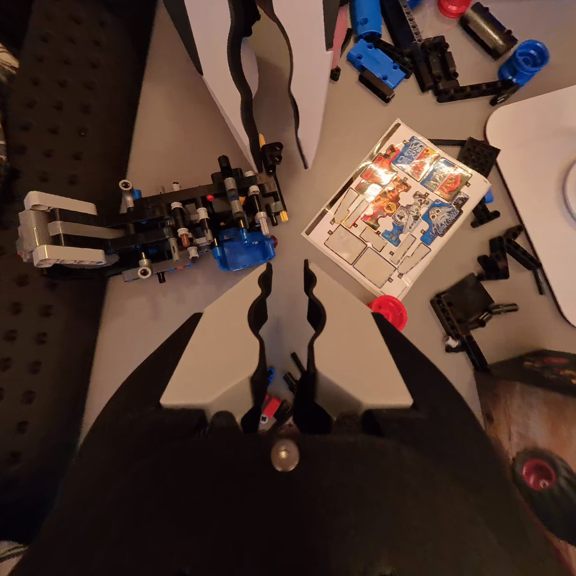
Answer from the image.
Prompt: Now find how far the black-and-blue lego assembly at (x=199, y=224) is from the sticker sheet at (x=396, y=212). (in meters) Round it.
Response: 0.17 m

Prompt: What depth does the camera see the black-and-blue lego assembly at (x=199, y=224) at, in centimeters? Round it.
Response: The depth is 18 cm.

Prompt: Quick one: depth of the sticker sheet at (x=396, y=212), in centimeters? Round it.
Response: Maybe 22 cm.

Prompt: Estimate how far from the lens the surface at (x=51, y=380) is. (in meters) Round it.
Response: Roughly 0.18 m from the viewpoint.

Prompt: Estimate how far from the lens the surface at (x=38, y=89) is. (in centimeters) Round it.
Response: 21 cm from the camera.

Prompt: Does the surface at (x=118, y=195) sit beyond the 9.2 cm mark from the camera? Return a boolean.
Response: true

